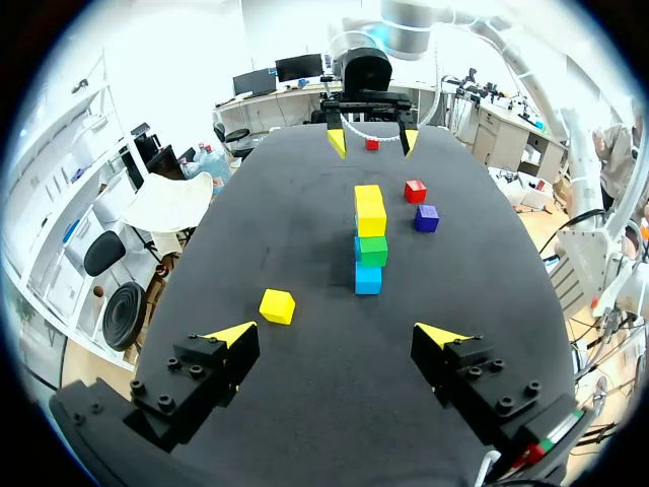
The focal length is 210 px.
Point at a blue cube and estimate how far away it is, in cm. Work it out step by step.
Position in the image: (368, 276)
Endpoints: (355, 278), (380, 278)
Size in pixels = 380 - 355 = 25 px
Actual size ≈ 3.0 cm
Distance from the camera = focal length × actual size / size in pixels = 210 × 3.0 / 25 = 25.2 cm
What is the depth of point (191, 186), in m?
1.13
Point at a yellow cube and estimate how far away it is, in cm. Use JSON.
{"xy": [278, 303], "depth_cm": 23.2}
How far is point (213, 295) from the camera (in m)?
0.28
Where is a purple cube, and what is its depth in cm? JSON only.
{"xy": [427, 218], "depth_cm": 30.4}
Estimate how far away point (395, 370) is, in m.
0.20
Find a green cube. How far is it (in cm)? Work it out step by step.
Position in the image: (372, 246)
Endpoints: (373, 238), (374, 267)
Size in pixels = √((374 - 373)² + (267 - 238)²) = 29 px
Actual size ≈ 3.5 cm
Distance from the camera = focal length × actual size / size in pixels = 210 × 3.5 / 29 = 25.3 cm
